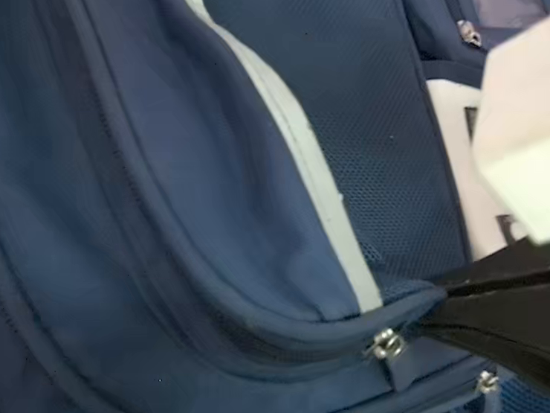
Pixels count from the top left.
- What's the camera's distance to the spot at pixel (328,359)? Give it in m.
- 0.150 m
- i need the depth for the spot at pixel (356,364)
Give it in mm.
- 165 mm
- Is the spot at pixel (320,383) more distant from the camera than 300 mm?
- no
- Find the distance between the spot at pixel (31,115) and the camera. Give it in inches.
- 6.9 in
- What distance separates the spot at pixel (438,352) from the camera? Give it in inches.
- 7.1 in
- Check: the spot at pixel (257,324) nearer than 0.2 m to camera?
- yes
